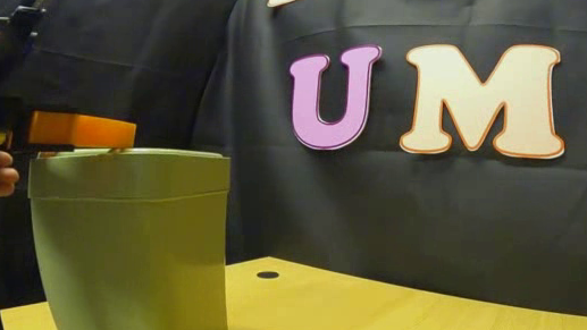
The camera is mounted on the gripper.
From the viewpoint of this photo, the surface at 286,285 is 0.746 m away.
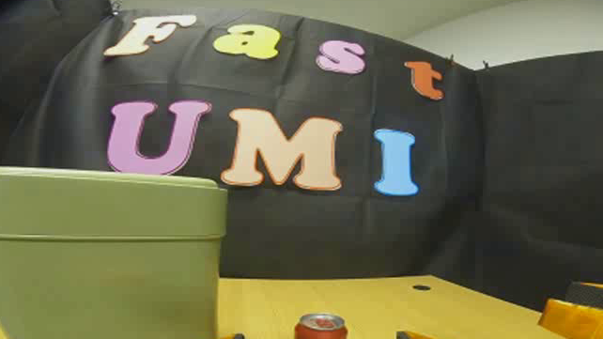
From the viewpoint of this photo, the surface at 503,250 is 0.759 m away.
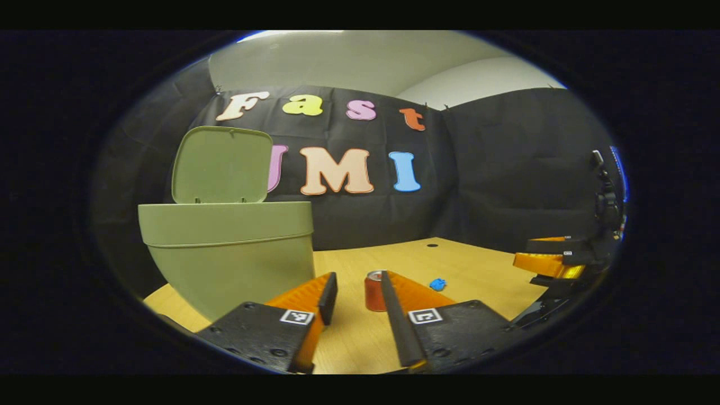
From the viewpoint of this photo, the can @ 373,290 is 0.305 m away.
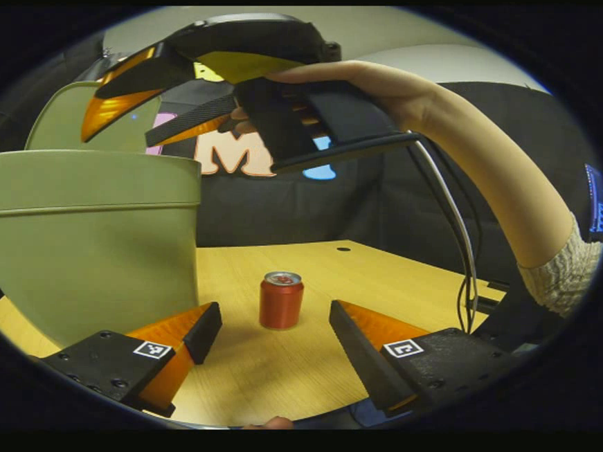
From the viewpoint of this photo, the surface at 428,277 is 0.607 m away.
